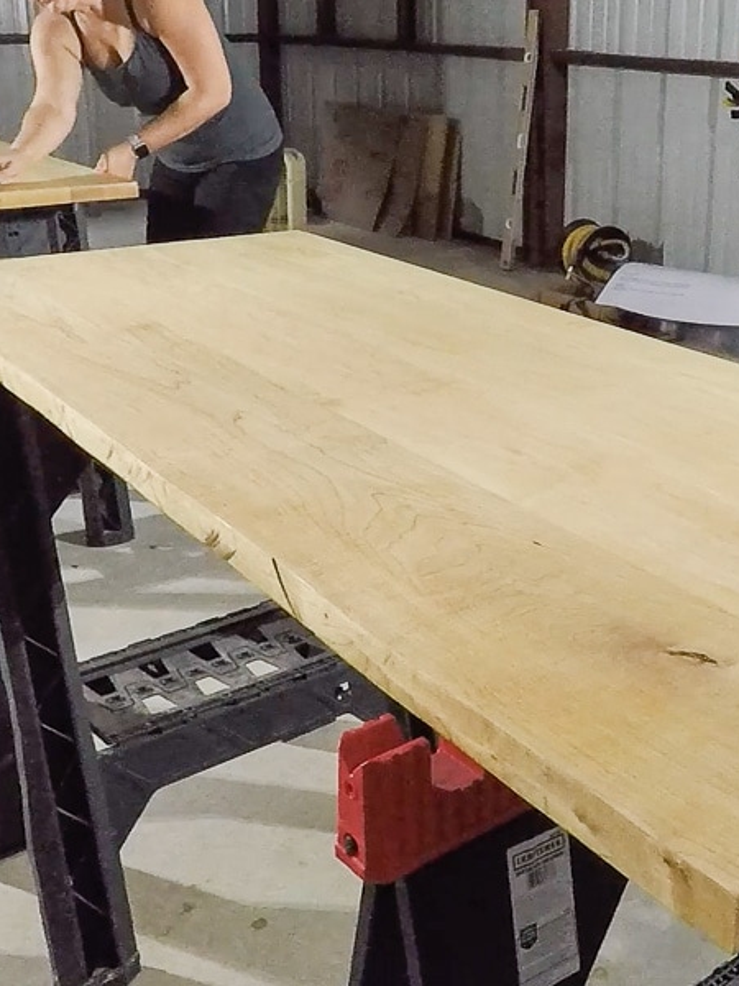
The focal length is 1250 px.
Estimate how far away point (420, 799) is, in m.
0.89
